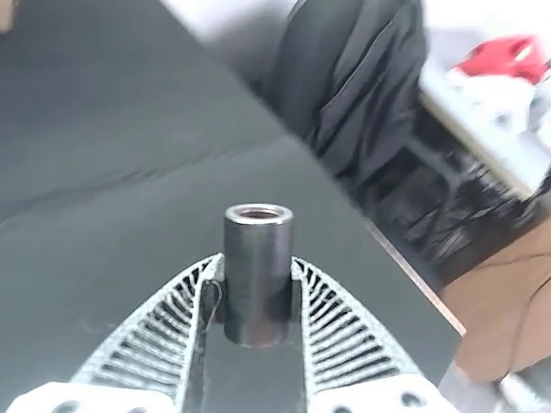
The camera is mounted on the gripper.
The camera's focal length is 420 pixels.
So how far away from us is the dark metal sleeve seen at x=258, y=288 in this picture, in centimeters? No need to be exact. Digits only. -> 12
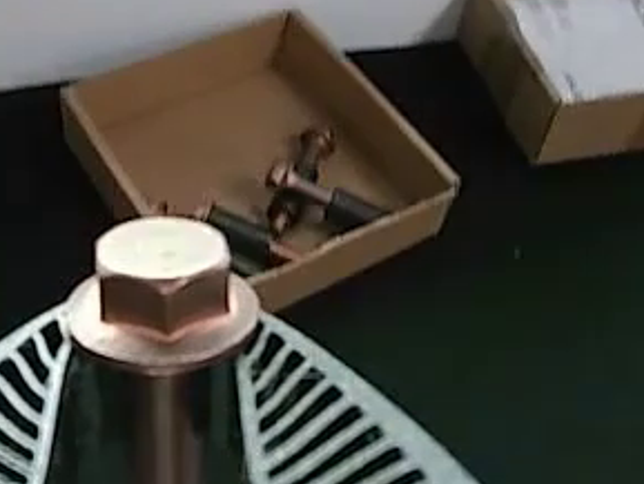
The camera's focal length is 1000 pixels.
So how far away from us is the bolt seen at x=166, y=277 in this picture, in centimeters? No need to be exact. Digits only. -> 11
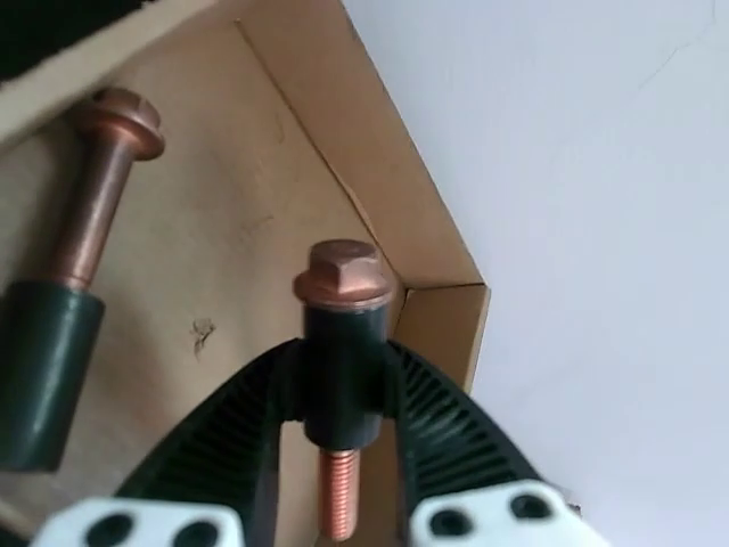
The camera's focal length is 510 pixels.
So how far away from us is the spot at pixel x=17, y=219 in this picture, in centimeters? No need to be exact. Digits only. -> 11
